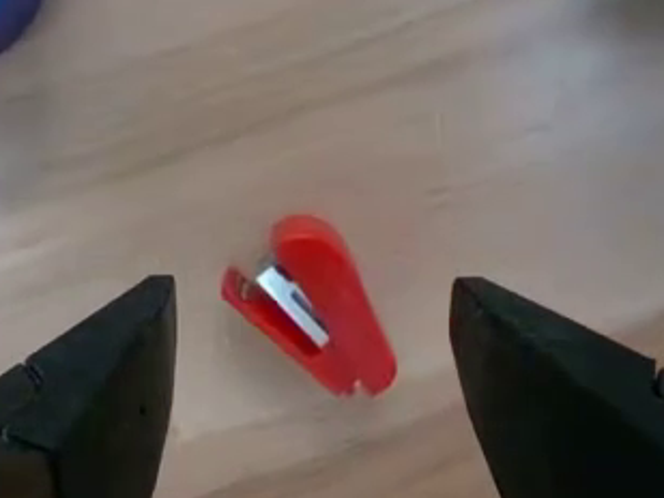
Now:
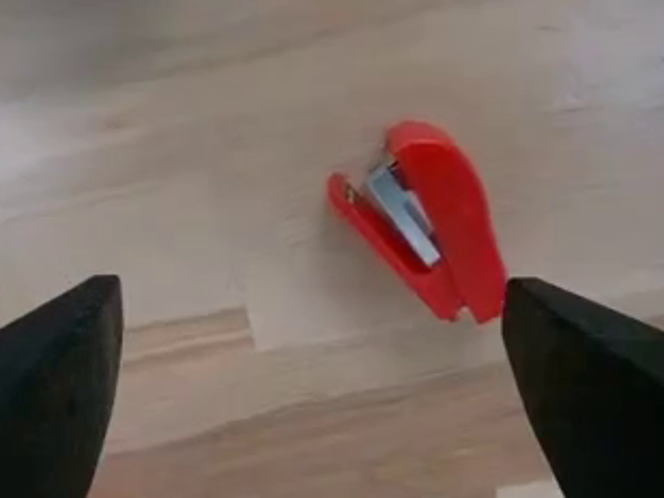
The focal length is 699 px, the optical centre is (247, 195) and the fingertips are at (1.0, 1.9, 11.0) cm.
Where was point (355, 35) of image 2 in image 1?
[236, 142]
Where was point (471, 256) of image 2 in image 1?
[357, 335]
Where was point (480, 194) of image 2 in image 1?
[356, 278]
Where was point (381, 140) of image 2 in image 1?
[268, 235]
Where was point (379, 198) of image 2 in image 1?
[268, 290]
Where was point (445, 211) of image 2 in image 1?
[327, 296]
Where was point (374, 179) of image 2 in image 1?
[263, 273]
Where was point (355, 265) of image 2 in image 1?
[255, 352]
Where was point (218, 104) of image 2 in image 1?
[116, 215]
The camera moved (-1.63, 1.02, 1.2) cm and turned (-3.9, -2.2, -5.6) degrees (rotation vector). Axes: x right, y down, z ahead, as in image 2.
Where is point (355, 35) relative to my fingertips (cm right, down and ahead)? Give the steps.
Match in image 1: (236, 142)
Lens distortion: small
With the camera's turn undone = (236, 142) rotated by (3.9, 2.2, 5.6) degrees = (270, 94)
Disparity in x = 270 - 355 = -85 px
Pixels from centre = 270 - 247 = 23 px
Depth = (focal length × move right - pixels from centre × move ahead) / disparity = (699 × (-1.63) - 23 × 1.2) / (-85) = (-1139.37 - 27.6) / (-85) = -1166.97 / (-85) = 13.7 cm
Right of the camera = (x - centre x) × depth / focal length = (355 - 247) × 13.7 / 699 = 2.1 cm
Down from the camera = (y - centre y) × depth / focal length = (35 - 195) × 13.7 / 699 = -3.1 cm
Offset = (right, down, depth) - fingertips = (2.1, -3.1, 13.7) - (1.0, 1.9, 11.0) = (1.1, -5.0, 2.7) cm
Is that point where the fingertips would close? no
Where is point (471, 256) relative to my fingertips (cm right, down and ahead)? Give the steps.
Match in image 1: (357, 335)
Lens distortion: small
With the camera's turn undone = (357, 335) rotated by (3.9, 2.2, 5.6) degrees = (371, 298)
Disparity in x = 371 - 471 = -100 px
Pixels from centre = 371 - 247 = 124 px
Depth = (focal length × move right - pixels from centre × move ahead) / disparity = (699 × (-1.63) - 124 × 1.2) / (-100) = (-1139.37 - 148.8) / (-100) = -1288.17 / (-100) = 12.9 cm
Right of the camera = (x - centre x) × depth / focal length = (471 - 247) × 12.9 / 699 = 4.1 cm
Down from the camera = (y - centre y) × depth / focal length = (256 - 195) × 12.9 / 699 = 1.1 cm
Offset = (right, down, depth) - fingertips = (4.1, 1.1, 12.9) - (1.0, 1.9, 11.0) = (3.1, -0.8, 1.9) cm
Is that point where the fingertips would close? no
